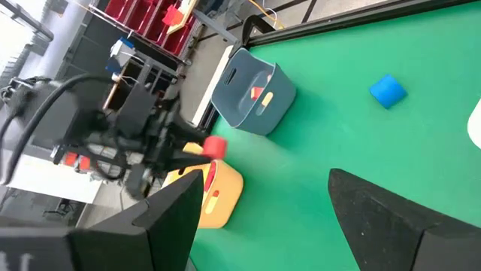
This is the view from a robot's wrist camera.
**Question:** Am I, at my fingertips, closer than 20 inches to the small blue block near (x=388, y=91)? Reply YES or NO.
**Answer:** YES

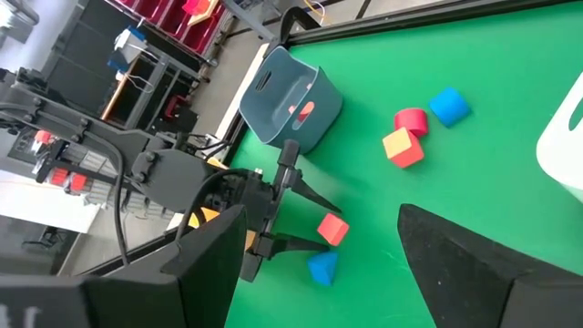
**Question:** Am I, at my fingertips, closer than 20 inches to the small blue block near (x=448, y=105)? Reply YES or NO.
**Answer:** YES

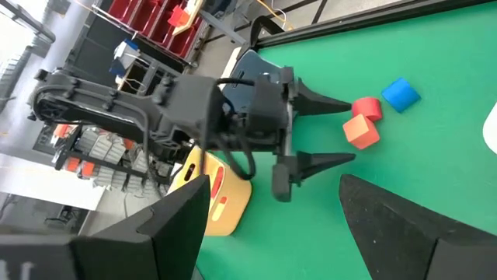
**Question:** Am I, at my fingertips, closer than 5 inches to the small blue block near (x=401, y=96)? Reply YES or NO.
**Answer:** NO

